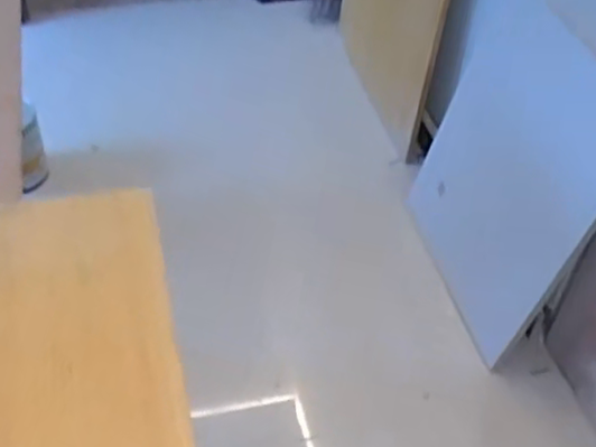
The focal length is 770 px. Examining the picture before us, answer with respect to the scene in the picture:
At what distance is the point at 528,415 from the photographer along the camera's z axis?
67.52 inches

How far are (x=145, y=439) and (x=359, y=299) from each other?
4.829 feet

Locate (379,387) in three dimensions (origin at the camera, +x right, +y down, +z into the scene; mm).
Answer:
(183, 374, 1783)

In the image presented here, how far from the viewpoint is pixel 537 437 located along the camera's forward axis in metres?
1.729

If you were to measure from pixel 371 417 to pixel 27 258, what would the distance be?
1.216 meters

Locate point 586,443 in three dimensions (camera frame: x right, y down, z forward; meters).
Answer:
(0.620, 0.474, 1.711)

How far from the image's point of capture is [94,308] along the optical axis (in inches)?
28.59

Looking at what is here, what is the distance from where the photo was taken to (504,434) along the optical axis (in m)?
1.738

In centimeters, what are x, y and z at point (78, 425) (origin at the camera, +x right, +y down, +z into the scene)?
(-18.5, 17.0, 64.1)

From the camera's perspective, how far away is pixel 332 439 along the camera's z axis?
1.855 metres

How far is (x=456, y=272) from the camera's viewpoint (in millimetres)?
1796

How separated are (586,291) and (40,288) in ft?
3.882

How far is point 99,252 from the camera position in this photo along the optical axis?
78.5 centimetres

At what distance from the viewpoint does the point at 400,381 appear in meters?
1.779

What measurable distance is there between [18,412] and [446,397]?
123.4 cm

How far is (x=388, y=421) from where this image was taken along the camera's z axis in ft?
5.880

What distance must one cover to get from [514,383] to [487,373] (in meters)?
0.062

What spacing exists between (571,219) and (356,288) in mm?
759
